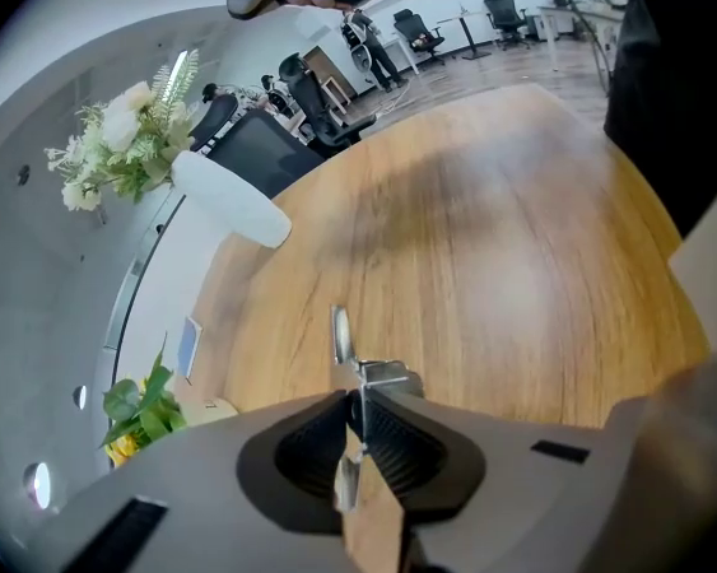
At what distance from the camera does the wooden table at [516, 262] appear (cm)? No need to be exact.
11
